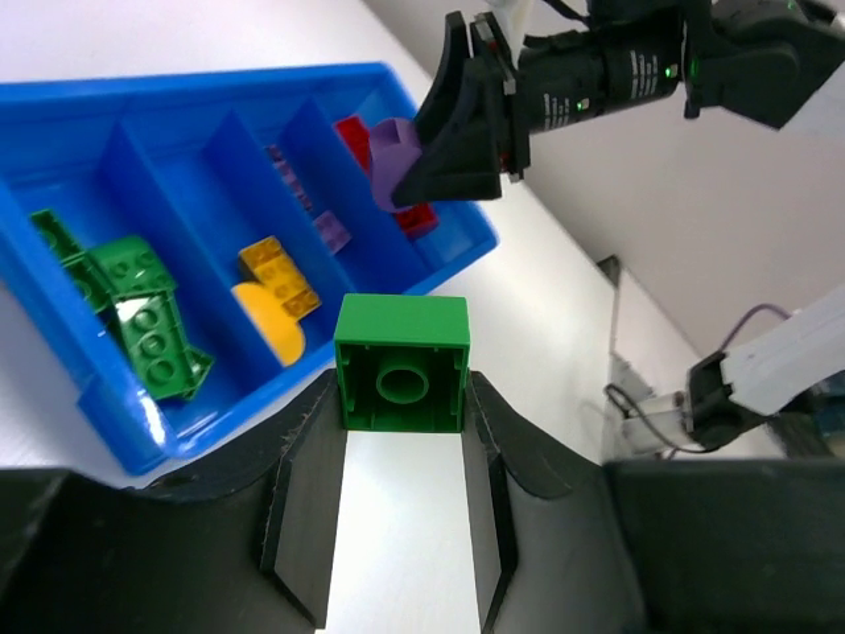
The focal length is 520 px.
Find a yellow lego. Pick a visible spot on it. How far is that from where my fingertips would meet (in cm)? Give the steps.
Where the fingertips would meet: pixel (404, 382), depth: about 14.9 cm
Yellow lego: pixel (266, 258), depth: about 38.0 cm
Ahead = object depth - fingertip depth = 38.0 - 14.9 = 23.1 cm
Right of the fingertips: about -11.2 cm
Down from the fingertips: about -6.2 cm
Total distance = sqrt(ahead^2 + right^2 + down^2) = sqrt(23.1^2 + (-11.2)^2 + (-6.2)^2) = 26.4 cm
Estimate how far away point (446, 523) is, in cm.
42.7
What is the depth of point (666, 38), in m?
0.319
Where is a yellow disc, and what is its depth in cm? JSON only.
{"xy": [277, 326], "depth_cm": 34.7}
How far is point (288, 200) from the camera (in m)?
0.372
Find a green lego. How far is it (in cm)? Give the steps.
Location: (400, 344)
Edge pixels: (336, 362), (467, 365)
Size in pixels = sqrt((467 - 336)^2 + (365 - 362)^2) = 131 px
Physical size: about 3.2 cm
Depth = focal length * physical size / size in pixels = 520 * 3.2 / 131 = 12.7 cm
